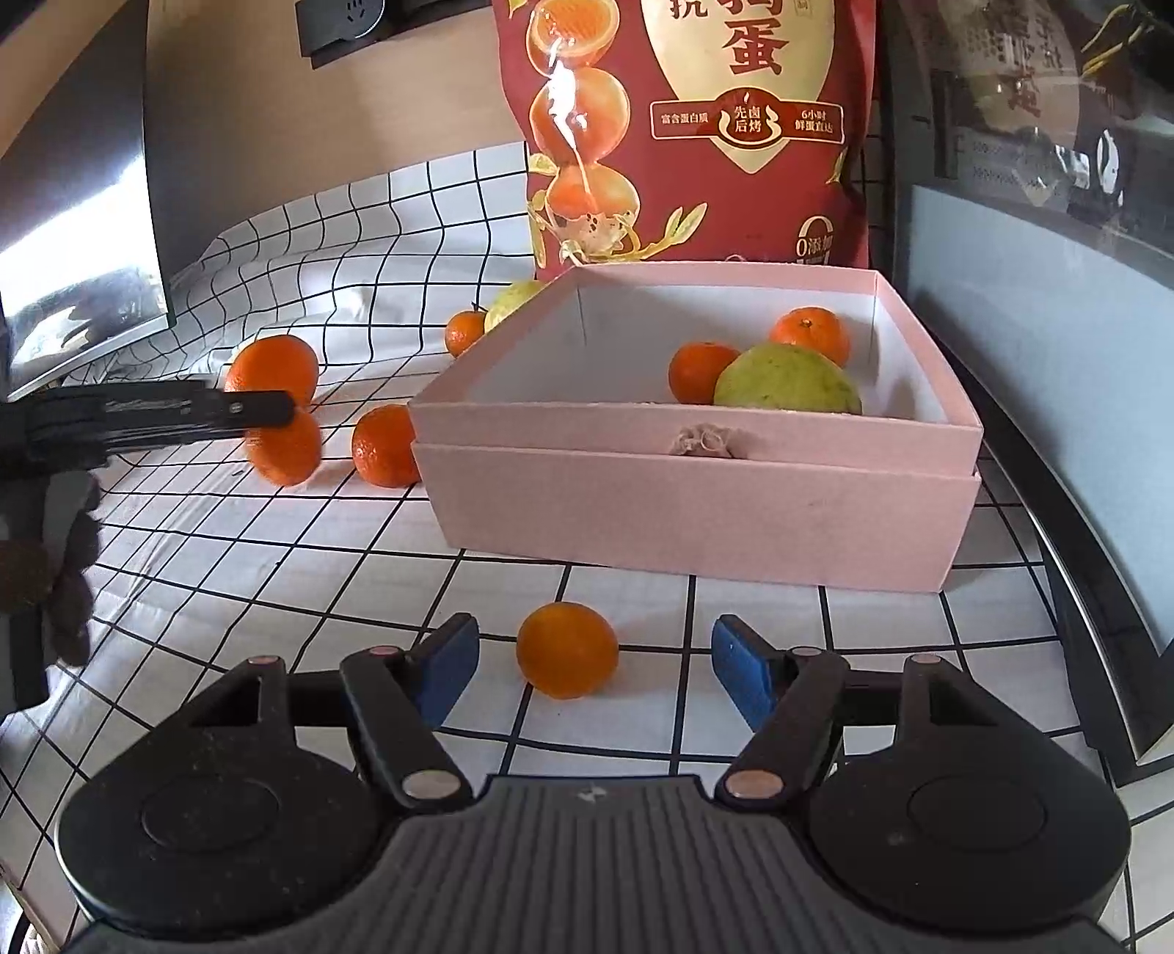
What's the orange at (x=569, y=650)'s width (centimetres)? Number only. 3.0
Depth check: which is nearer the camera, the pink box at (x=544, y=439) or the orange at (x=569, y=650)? orange
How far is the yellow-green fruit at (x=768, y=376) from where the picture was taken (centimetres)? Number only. 20.6
